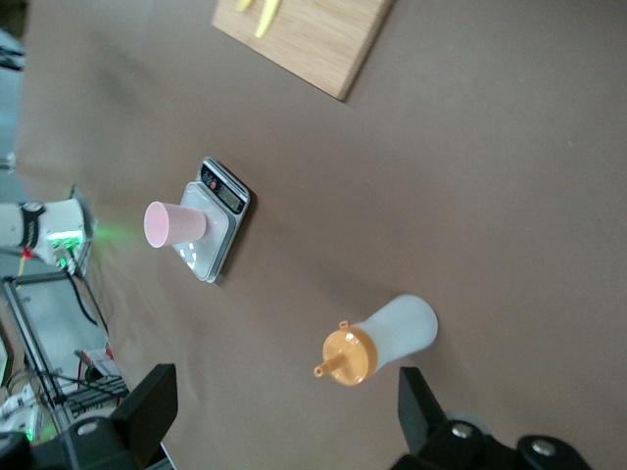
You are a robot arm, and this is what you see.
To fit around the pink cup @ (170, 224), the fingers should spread 6.4 cm.
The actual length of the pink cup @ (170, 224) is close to 10.3 cm.
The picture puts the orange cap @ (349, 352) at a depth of 36.2 cm.
